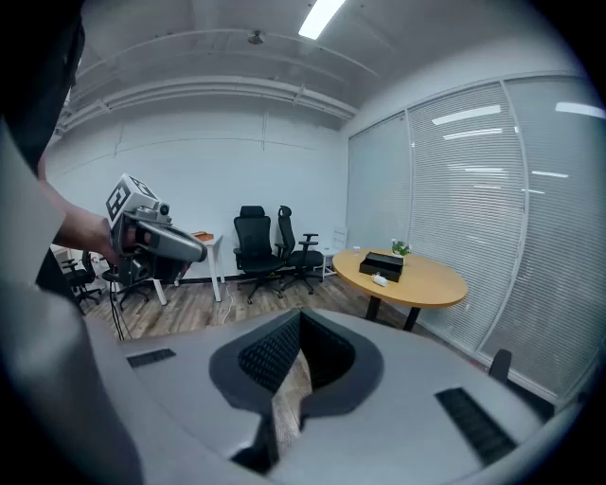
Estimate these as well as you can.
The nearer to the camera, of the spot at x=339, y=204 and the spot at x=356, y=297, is the spot at x=356, y=297.
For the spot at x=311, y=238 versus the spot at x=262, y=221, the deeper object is the spot at x=311, y=238.
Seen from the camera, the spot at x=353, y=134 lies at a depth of 6.3 ft.
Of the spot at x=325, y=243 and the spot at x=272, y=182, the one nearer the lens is the spot at x=272, y=182.
